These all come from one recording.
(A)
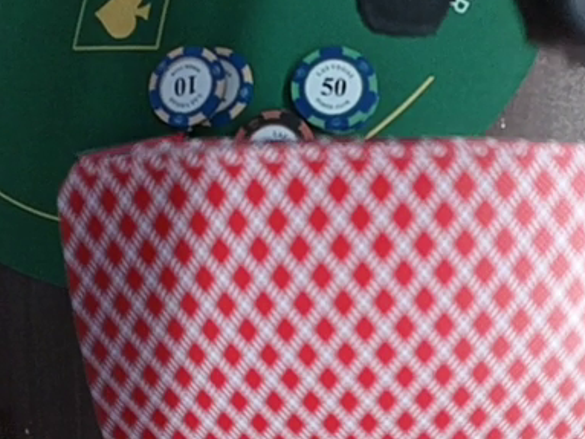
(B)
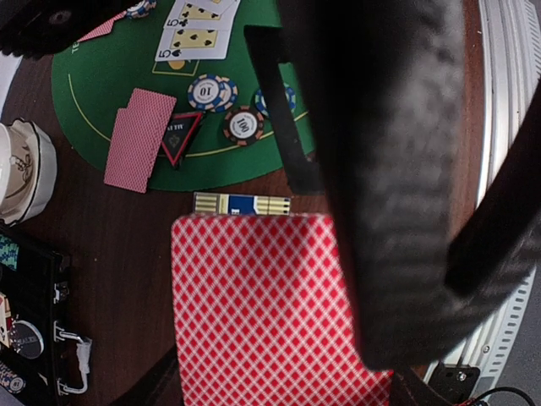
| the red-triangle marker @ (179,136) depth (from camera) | 27.0 cm |
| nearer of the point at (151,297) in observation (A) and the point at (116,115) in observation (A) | the point at (151,297) in observation (A) |
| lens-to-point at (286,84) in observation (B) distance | 27.4 cm |
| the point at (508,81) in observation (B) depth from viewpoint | 26.3 cm |
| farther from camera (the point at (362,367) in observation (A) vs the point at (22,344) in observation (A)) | the point at (22,344) in observation (A) |
